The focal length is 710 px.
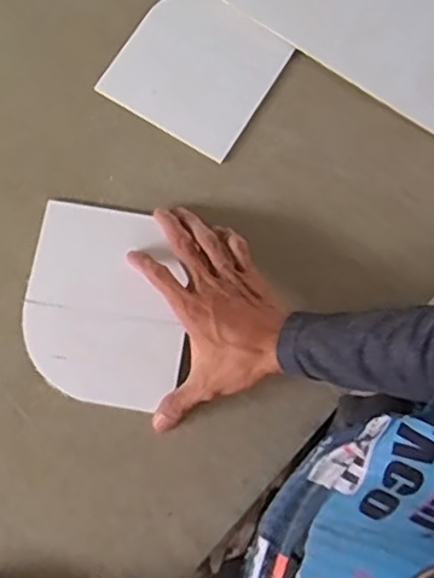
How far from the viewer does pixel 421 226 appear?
0.672 m

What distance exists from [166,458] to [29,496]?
0.119 metres

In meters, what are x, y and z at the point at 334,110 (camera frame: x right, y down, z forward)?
(0.116, -0.178, 0.689)

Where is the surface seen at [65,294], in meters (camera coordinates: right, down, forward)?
(-0.139, 0.003, 0.650)

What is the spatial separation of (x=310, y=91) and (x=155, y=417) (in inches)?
13.73

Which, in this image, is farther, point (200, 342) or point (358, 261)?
point (358, 261)

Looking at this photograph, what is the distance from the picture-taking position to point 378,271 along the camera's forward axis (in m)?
0.673

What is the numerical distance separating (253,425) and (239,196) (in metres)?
0.214

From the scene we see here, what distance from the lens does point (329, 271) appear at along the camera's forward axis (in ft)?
2.222

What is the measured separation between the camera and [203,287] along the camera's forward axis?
61.3 centimetres

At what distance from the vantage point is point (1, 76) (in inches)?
27.08

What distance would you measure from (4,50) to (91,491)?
0.433 metres

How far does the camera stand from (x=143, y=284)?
0.648 metres

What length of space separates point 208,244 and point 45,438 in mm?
221

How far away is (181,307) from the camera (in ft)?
1.992

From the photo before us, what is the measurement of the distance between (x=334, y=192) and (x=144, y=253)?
194 millimetres

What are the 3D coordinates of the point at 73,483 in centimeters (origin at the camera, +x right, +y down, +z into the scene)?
(-12.4, 16.5, 62.2)

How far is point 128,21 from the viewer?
0.708 m

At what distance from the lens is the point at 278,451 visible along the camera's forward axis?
0.639 metres

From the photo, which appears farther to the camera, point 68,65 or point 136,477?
point 68,65

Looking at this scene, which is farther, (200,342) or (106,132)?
(106,132)
